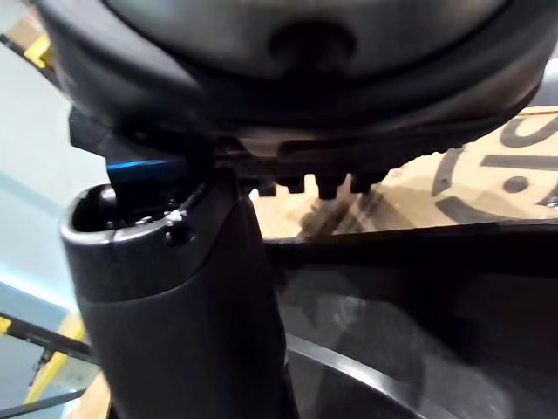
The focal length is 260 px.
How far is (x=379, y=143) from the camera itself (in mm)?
67

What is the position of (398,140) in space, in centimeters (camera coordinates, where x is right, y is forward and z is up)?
(2.9, 6.6, 1.8)

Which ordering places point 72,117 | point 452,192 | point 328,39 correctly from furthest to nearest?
point 452,192, point 72,117, point 328,39

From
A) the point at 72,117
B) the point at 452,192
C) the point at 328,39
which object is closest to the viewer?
the point at 328,39

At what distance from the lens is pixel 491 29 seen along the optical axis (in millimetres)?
48

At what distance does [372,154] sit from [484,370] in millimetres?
92

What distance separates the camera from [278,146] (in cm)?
6.6

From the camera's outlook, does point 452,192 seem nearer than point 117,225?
No

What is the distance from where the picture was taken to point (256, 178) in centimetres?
8.3

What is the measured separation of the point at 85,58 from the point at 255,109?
34 mm

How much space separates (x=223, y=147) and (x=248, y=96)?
0.015 m

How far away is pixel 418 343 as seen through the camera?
0.113m

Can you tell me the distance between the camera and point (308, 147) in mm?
68

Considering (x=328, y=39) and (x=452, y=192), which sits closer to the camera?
(x=328, y=39)

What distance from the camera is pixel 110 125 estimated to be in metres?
0.062

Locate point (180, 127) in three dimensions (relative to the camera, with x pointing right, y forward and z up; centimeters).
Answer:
(-2.4, 6.0, 2.0)

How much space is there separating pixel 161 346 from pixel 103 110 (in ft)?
0.175

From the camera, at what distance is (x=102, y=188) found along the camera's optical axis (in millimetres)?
63

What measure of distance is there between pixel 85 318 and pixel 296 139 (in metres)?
0.060

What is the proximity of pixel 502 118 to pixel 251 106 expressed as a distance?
0.201 ft

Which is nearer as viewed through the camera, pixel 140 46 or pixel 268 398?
pixel 140 46

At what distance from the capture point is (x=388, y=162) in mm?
77

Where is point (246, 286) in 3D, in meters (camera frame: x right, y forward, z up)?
(-0.010, 0.068, -0.019)
